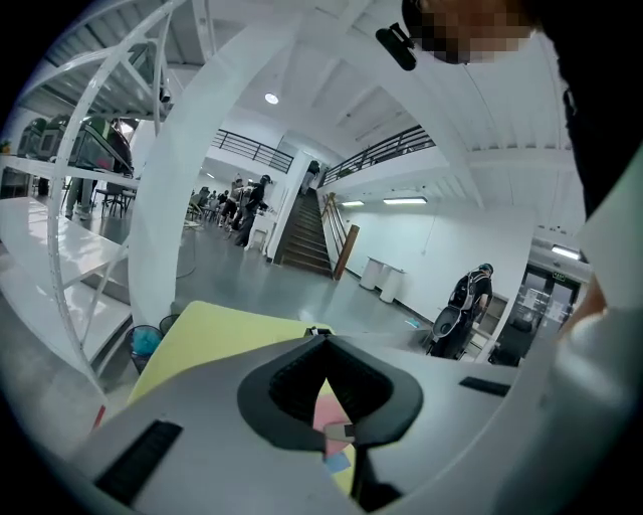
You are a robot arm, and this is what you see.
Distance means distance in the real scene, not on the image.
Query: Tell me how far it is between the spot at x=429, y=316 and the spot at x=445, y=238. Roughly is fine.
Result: 1.5 m
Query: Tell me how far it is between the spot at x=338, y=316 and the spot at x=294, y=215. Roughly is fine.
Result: 1.8 m
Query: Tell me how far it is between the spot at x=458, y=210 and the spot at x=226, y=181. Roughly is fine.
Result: 7.0 m
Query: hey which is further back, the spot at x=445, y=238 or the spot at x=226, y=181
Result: the spot at x=226, y=181
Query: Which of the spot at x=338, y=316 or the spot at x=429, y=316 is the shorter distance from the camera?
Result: the spot at x=338, y=316
